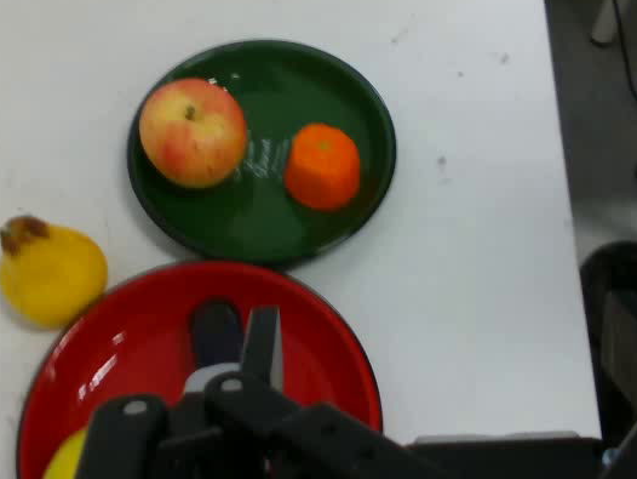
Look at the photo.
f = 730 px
Query: Depth reading at the red plate at <333, 345>?
1) 175 millimetres
2) 528 millimetres
3) 100 millimetres
4) 304 millimetres
Result: 2
Query: Tell me how far into the scene the green plate at <225, 238> sits, measured from the camera.
1) 368 millimetres
2) 589 millimetres
Result: 2
Query: From where this photo was taken, how far away is the pear at <49, 274>?
1) 508 millimetres
2) 2121 millimetres
3) 249 millimetres
4) 1038 millimetres
Result: 1
Query: Depth reading at the surface at <168, 46>?
1) 397 millimetres
2) 230 millimetres
3) 685 millimetres
Result: 3
Query: The surface at <546, 176> closer than 1000 millimetres to the lens?
1) No
2) Yes
Result: 2
Query: Tell me the distance from the camera to the surface at <486, 101>.
1) 3102 millimetres
2) 669 millimetres
3) 1440 millimetres
Result: 2
Query: camera-to-surface at <589, 1> minus camera-to-surface at <239, 28>?
1) 2237 millimetres
2) 4668 millimetres
3) 1072 millimetres
4) 9740 millimetres
Result: 3
